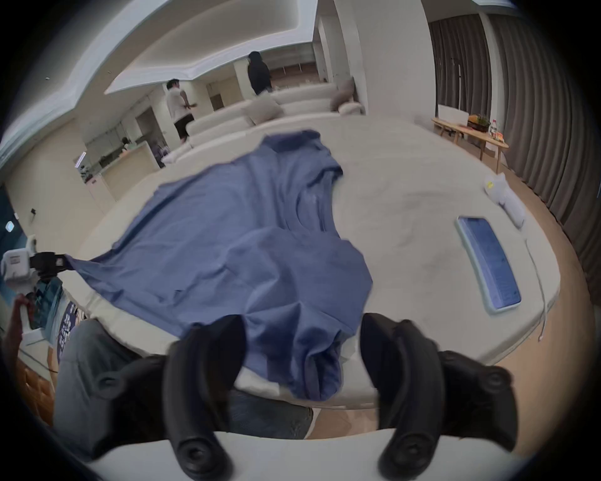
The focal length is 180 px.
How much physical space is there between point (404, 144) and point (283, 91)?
2.353 m

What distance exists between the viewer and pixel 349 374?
0.108 metres

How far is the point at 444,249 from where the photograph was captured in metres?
0.170

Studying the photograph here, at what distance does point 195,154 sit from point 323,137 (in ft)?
2.643

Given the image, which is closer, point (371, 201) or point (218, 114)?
point (371, 201)

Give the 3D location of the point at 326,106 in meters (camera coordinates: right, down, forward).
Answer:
(0.335, -1.703, 1.829)

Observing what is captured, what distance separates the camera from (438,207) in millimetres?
215

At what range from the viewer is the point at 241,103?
6.335 feet

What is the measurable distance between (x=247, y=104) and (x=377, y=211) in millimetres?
2597

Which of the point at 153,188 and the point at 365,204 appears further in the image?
the point at 153,188

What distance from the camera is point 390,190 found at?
0.261 meters

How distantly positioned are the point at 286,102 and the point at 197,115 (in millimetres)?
4502

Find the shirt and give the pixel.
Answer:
(227, 235)

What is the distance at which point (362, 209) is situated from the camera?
0.242 metres

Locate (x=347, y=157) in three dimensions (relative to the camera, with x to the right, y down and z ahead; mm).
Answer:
(107, -190, 369)

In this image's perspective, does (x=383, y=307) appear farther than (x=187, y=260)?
No

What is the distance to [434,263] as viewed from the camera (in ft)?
0.532

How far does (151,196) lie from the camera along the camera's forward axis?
514 millimetres
